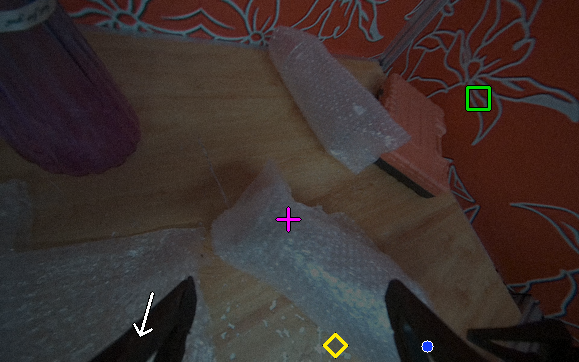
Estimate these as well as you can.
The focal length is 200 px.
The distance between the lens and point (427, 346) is 68 mm.
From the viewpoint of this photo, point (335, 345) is 274 mm away.
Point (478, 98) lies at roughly 516 mm from the camera.
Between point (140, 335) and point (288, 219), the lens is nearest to point (140, 335).
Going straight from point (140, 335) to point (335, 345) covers 289 mm.
